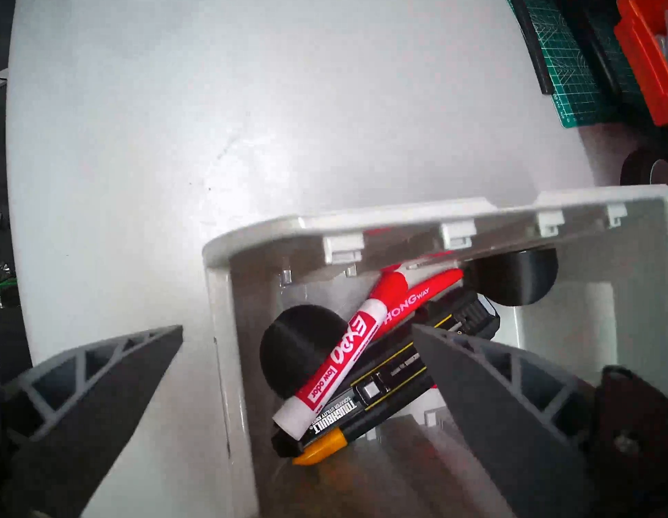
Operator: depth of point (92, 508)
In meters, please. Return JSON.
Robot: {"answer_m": 0.187}
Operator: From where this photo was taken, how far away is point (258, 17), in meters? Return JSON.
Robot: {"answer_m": 0.236}
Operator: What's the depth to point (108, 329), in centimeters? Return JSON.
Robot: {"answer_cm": 20.0}
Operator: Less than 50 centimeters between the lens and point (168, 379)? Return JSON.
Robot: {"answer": true}
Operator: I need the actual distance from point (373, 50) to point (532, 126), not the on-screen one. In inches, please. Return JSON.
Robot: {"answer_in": 6.0}
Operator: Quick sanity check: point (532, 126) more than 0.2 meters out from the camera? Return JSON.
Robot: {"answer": true}
